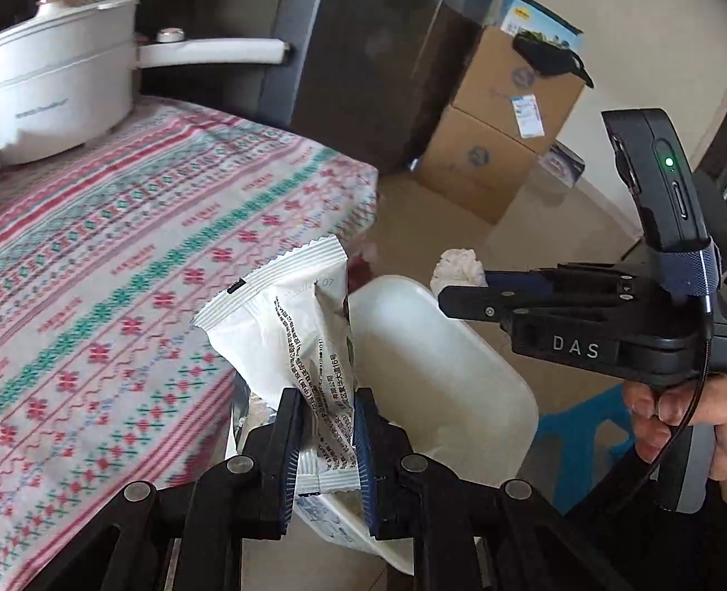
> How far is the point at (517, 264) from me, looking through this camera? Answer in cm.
102.9
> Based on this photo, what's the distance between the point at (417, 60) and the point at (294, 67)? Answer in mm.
424
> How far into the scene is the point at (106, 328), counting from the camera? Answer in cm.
17.5
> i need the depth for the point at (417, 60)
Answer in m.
0.686
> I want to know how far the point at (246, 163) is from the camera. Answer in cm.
32.4
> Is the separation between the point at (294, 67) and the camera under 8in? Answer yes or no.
No.
